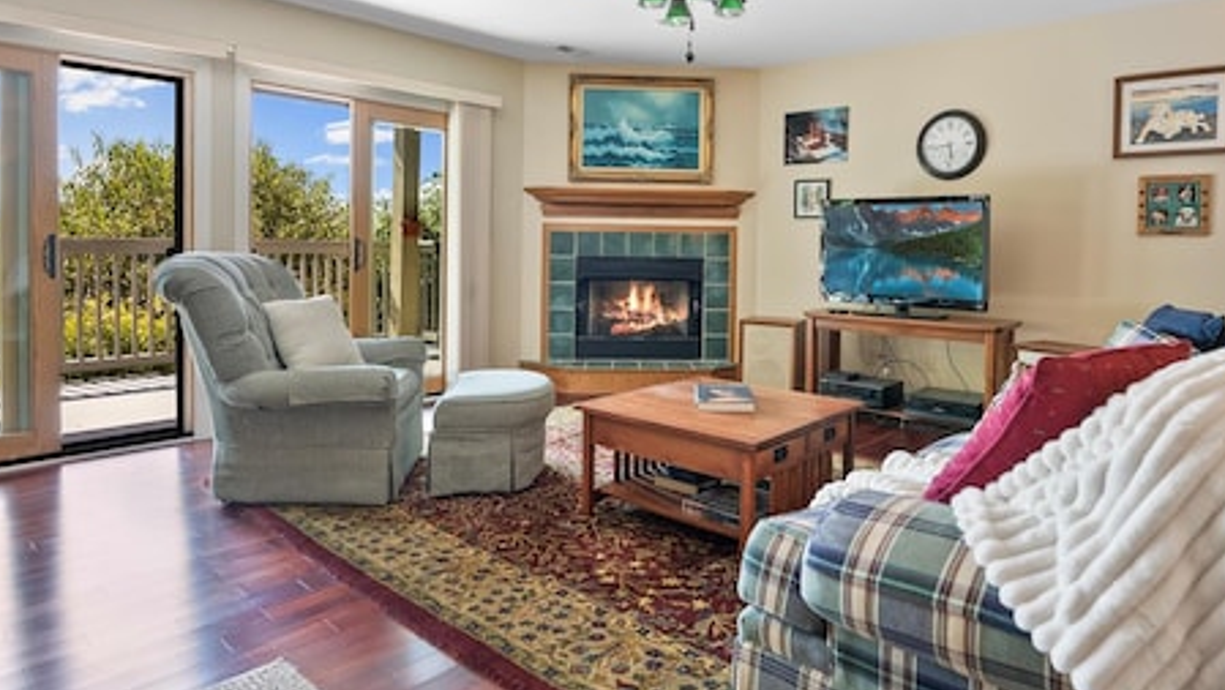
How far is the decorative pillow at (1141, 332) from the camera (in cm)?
265.6
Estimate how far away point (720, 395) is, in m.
2.851
